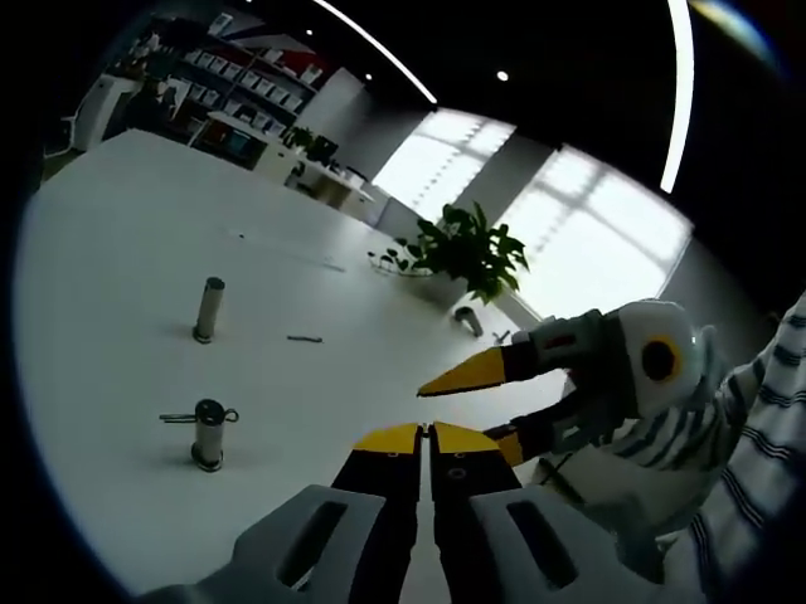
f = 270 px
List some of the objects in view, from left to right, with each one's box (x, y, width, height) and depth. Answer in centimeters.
white desk: [188, 111, 186, 98]; 319.9 cm
green potted plant: [283, 127, 32, 25]; 250.1 cm
black computer monitor: [306, 136, 32, 29]; 304.8 cm
green potted plant: [369, 204, 160, 102]; 85.9 cm

